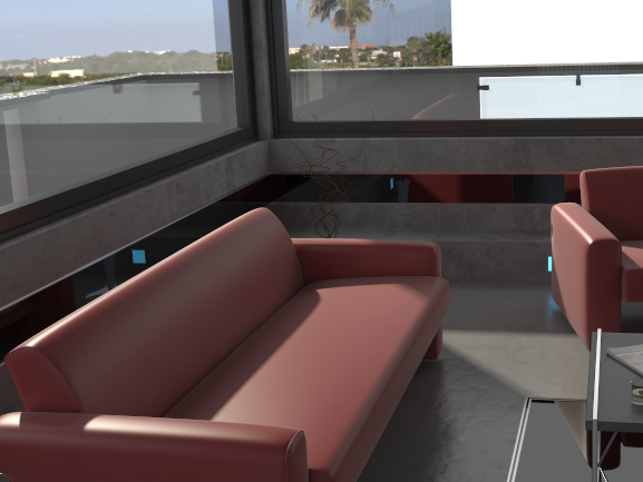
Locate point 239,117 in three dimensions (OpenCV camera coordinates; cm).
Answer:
(-60, -91, 729)

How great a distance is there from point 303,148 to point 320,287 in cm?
238

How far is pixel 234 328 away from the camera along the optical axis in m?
4.46

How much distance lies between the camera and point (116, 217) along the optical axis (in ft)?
17.3

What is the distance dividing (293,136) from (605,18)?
246 centimetres

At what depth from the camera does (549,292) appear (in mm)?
6538

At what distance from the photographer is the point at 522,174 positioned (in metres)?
6.96

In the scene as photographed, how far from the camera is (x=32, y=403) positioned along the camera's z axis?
3367 millimetres

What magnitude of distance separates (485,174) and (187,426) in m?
4.36

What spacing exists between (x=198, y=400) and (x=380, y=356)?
29.4 inches

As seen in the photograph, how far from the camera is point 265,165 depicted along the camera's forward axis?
741 centimetres

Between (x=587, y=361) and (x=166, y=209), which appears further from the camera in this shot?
(x=166, y=209)

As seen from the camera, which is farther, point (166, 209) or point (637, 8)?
point (637, 8)

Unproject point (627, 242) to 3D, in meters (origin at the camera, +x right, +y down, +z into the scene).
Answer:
(1.82, 0.01, 5.76)

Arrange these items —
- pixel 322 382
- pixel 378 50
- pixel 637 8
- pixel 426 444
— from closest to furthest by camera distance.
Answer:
pixel 322 382, pixel 426 444, pixel 637 8, pixel 378 50

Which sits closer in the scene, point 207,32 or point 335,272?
point 335,272

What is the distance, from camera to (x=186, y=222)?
611 cm

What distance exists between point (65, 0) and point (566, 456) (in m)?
3.27

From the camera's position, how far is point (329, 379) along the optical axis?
384cm

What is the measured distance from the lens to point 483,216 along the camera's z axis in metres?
7.12

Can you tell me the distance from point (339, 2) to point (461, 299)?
2412mm

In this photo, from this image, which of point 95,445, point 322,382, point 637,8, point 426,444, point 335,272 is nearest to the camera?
point 95,445

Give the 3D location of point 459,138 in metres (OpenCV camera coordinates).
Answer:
(1.00, -0.74, 7.06)
